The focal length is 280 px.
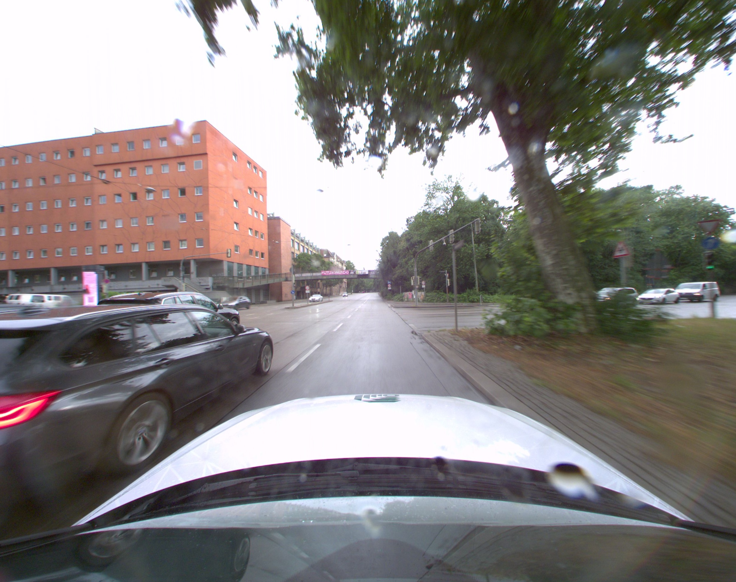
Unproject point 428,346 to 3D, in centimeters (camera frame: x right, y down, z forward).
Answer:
(156, 157, 772)

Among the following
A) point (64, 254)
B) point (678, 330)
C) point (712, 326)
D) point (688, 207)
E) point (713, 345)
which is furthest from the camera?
point (688, 207)

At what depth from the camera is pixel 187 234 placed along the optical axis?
4165 centimetres

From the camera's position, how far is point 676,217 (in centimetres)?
4932

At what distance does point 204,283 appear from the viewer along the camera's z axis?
40881mm

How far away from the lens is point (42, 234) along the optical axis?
45288 mm

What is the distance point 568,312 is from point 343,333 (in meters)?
7.24

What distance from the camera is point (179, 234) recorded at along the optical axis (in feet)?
137

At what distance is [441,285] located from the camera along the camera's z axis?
42.9 m

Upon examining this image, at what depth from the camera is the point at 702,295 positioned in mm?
26672

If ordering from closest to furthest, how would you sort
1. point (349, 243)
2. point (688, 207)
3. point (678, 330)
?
1. point (678, 330)
2. point (349, 243)
3. point (688, 207)

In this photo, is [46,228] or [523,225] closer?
[523,225]

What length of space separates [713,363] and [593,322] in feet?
8.27

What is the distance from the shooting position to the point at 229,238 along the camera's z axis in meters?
46.0

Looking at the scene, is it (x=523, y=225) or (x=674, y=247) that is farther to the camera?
(x=674, y=247)

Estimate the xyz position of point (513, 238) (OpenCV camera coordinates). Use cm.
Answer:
(451, -161, 882)

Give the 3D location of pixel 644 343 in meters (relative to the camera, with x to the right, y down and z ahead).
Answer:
(6.58, 1.29, 6.67)

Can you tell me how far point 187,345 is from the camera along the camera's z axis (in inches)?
129

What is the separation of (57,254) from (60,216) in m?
5.98

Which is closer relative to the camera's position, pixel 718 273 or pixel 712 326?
pixel 712 326

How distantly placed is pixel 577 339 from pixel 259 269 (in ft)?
182

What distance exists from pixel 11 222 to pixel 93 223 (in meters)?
16.1

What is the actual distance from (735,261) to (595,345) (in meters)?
70.3
